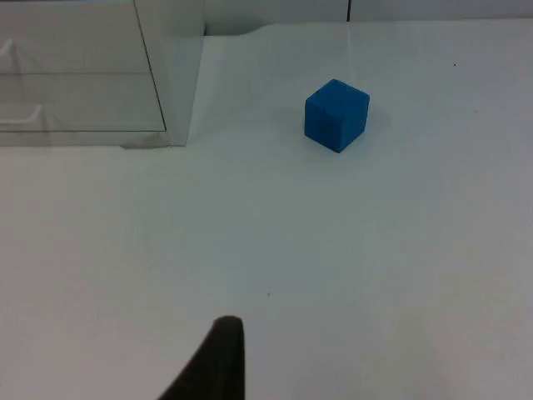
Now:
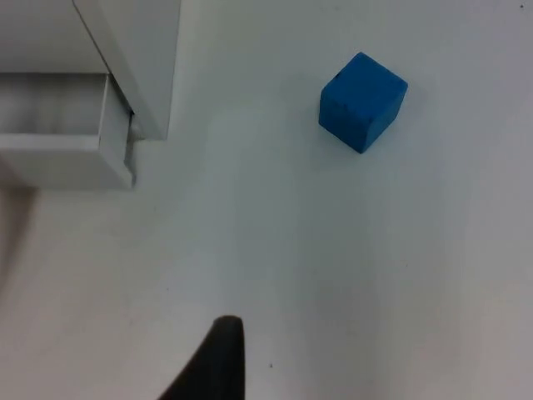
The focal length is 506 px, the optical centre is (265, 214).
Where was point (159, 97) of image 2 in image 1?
[182, 112]
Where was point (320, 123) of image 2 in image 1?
[305, 134]
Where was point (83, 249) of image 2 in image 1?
[115, 219]
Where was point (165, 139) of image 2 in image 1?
[184, 147]
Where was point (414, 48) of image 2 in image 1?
[375, 90]
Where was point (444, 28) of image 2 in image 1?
[397, 78]
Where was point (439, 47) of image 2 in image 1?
[394, 89]
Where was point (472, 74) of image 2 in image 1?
[420, 104]
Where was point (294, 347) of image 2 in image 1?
[289, 281]
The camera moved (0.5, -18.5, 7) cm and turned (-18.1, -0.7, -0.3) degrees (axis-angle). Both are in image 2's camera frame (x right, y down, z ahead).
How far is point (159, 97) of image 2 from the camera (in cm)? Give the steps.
In image 1: (182, 112)
Lens distortion: small
Without the rotation = (182, 112) rotated by (18.1, 0.7, 0.3) degrees = (179, -72)
Parallax in y = -72 - 97 = -169 px
Pixels from centre = -72 - 214 = -286 px
Depth = (focal length * move down - pixels from centre * move ahead) / parallax = (506 * (-18.5) - (-286) * 7) / (-169) = (-9361 - (-2002)) / (-169) = -7359 / (-169) = 43.5 cm
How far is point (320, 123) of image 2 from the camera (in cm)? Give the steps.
In image 1: (305, 134)
Lens distortion: small
Without the rotation = (305, 134) rotated by (18.1, 0.7, 0.3) degrees = (317, -45)
Parallax in y = -45 - 123 = -168 px
Pixels from centre = -45 - 214 = -259 px
Depth = (focal length * move down - pixels from centre * move ahead) / parallax = (506 * (-18.5) - (-259) * 7) / (-168) = (-9361 - (-1813)) / (-168) = -7548 / (-168) = 44.9 cm
